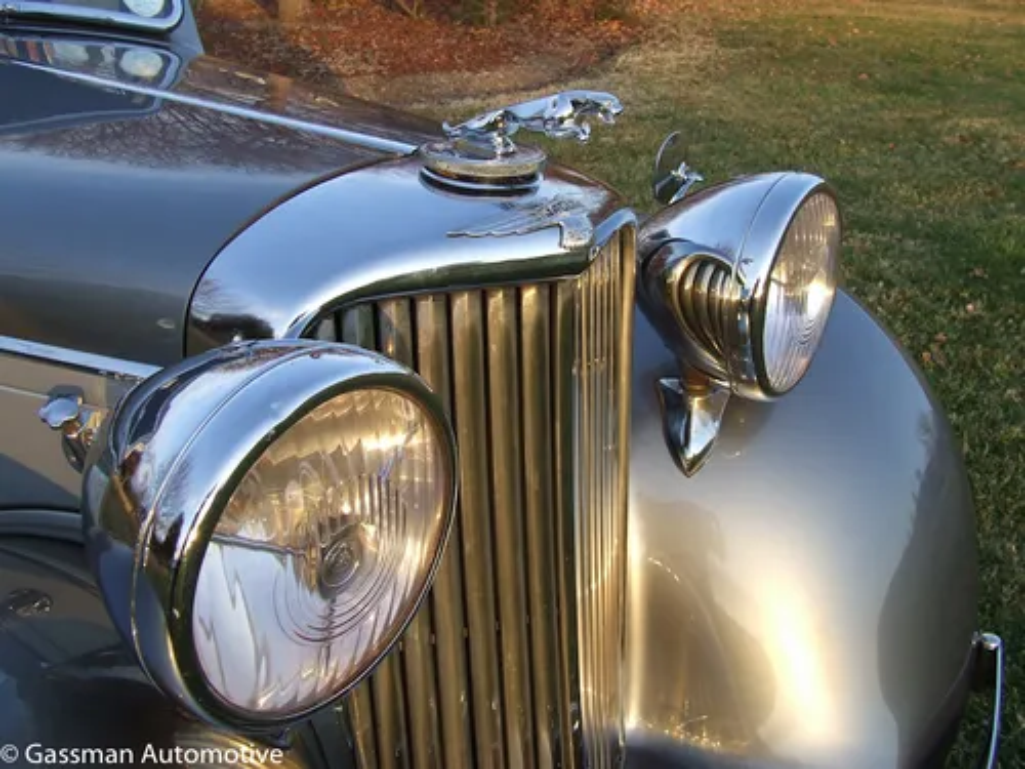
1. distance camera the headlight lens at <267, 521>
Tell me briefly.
Maybe 3.7 feet.
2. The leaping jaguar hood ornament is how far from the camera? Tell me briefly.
Approximately 4.6 feet.
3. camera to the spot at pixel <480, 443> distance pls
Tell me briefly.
It's 4.4 feet away.
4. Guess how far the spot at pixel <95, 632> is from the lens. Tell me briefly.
It's about 4.2 feet away.
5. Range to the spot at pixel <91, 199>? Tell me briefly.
4.4 feet or so.
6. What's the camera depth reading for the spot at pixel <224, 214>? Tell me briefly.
Close to 4.3 feet.
